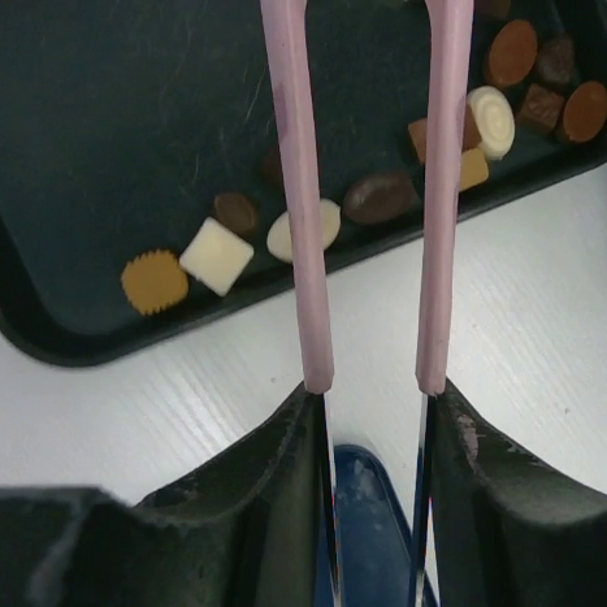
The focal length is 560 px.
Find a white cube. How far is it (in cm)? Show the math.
Location: (216, 256)
Endpoints: (199, 281), (233, 234)
Span in pixels = sqrt((233 - 199)**2 + (281 - 234)**2) = 58 px
Actual span ~ 3.0 cm
Distance = focal length * actual span / span in pixels = 560 * 3.0 / 58 = 29.0 cm
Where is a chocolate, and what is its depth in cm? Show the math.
Location: (381, 198)
Endpoints: (342, 212), (412, 184)
Span in pixels = sqrt((412 - 342)**2 + (212 - 184)**2) = 75 px
Actual span ~ 4.1 cm
Distance = focal length * actual span / span in pixels = 560 * 4.1 / 75 = 30.6 cm
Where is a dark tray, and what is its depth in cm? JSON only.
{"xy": [82, 109], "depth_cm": 27.6}
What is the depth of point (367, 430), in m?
0.311
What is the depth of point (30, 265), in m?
0.276
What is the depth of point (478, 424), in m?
0.107
